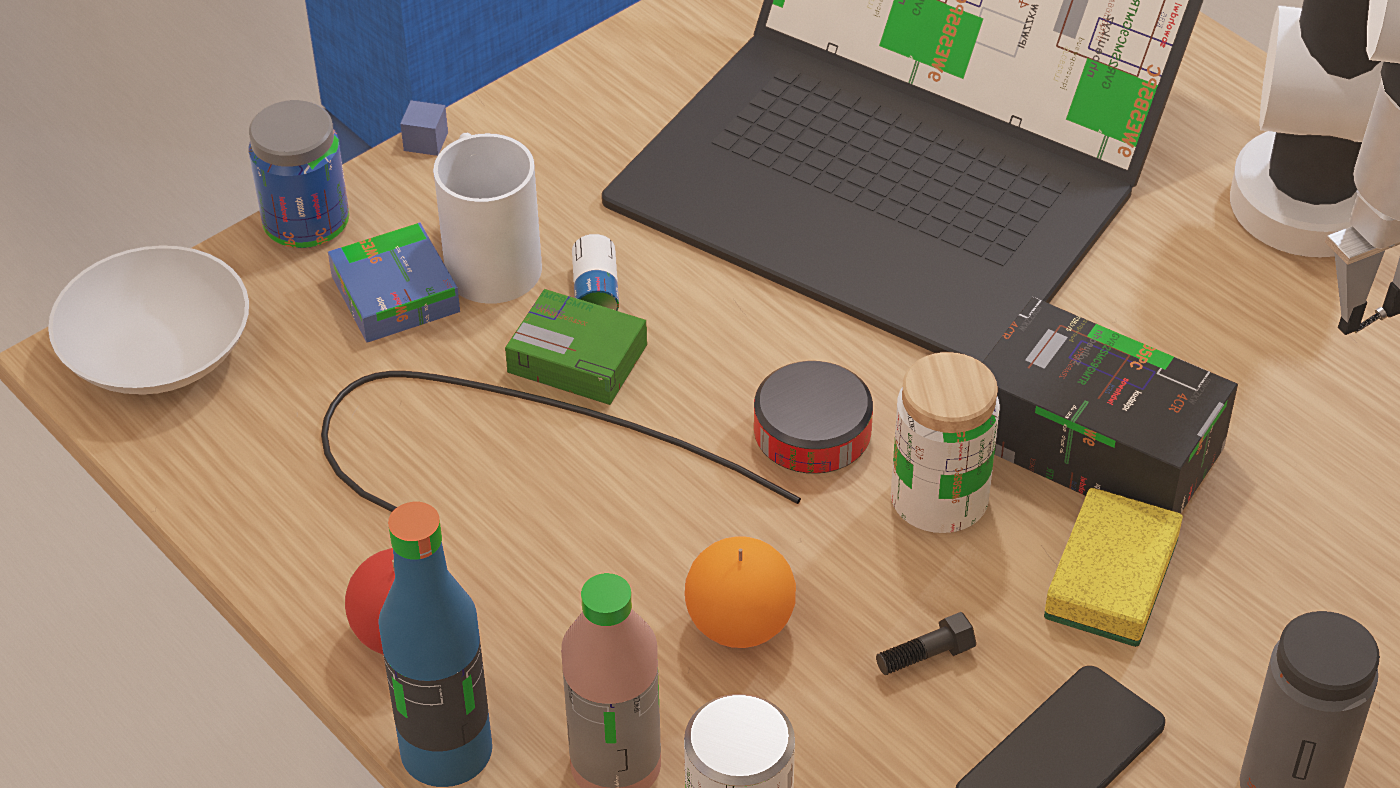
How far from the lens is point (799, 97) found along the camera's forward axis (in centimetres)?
206.3

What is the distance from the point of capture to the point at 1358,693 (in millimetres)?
1502

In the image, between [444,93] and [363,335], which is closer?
[363,335]

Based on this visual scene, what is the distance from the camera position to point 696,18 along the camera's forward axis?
2.153m

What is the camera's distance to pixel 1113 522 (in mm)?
1738

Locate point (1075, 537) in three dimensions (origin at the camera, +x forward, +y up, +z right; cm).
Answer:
(172.9, -9.8, 25.6)

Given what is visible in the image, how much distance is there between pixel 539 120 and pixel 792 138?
8.22 inches

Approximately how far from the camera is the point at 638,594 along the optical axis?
173.5 centimetres

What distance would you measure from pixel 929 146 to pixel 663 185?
21.6 centimetres

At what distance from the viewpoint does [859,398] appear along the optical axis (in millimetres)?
1809

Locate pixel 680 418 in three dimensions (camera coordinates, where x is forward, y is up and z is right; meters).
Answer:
(1.844, -0.018, -0.014)

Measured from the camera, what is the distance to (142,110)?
3.178 metres

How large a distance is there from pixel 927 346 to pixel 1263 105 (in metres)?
0.314

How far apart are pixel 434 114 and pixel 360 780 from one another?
774 millimetres

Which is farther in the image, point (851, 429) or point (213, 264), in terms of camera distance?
point (213, 264)

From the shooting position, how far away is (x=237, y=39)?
3270 millimetres

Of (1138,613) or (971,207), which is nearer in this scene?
(1138,613)
